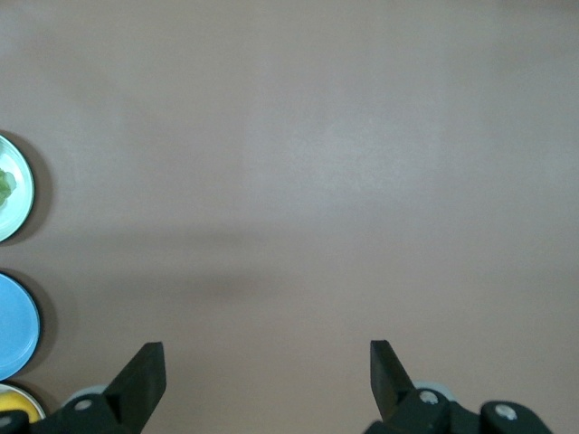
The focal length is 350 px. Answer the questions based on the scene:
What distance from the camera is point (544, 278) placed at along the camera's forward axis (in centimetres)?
61.8

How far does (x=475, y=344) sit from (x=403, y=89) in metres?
0.470

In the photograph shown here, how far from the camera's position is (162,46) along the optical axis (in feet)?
1.883

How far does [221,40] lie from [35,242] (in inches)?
18.47

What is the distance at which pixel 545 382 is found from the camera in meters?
0.635

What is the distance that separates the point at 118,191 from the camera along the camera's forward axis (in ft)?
1.949

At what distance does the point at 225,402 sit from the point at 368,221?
0.414 metres

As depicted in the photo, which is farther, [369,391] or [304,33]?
[369,391]

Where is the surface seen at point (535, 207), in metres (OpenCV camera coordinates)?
(0.425, -0.019, 0.606)

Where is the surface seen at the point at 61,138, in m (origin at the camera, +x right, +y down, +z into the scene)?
(-0.389, -0.134, 0.585)

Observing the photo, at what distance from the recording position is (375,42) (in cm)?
57.8

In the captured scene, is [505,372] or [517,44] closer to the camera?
[517,44]

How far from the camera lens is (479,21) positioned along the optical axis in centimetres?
57.7

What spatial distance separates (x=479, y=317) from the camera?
62.2cm

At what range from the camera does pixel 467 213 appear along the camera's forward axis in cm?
60.5

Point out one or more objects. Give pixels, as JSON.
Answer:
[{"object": "lemon", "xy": [18, 407]}]

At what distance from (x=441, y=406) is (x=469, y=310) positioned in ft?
1.960
